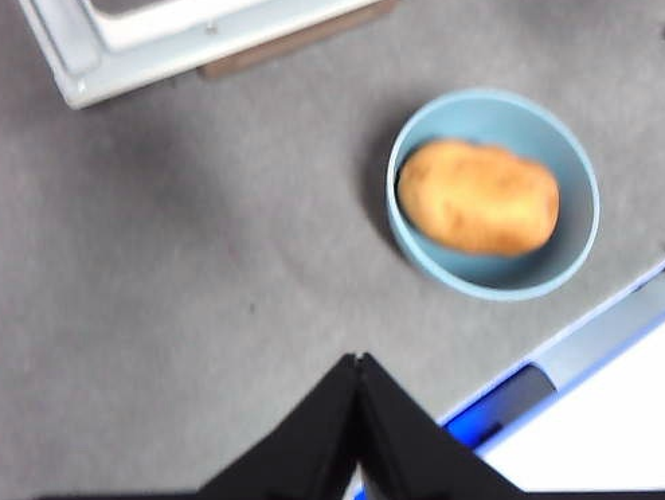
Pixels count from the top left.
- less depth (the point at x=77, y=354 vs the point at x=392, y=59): the point at x=77, y=354
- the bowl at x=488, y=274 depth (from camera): 14.0 in
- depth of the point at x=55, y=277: 13.2 in
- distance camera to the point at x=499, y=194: 12.7 in
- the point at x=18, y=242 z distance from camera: 13.2 in
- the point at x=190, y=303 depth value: 13.4 in
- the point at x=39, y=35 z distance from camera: 13.0 in
